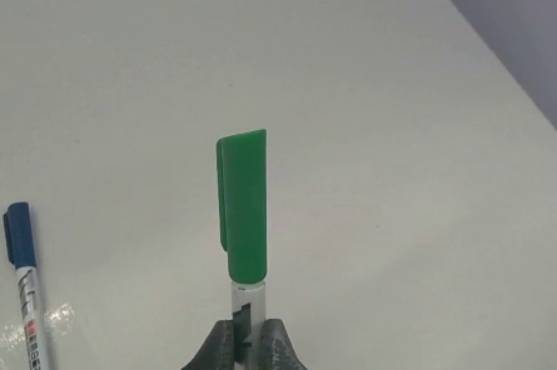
[INFO] the green cap at (239, 153) end-to-end length: 3.9 cm
[INFO] d(the green cap at (239, 153), the blue cap at (16, 218)): 21.4 cm
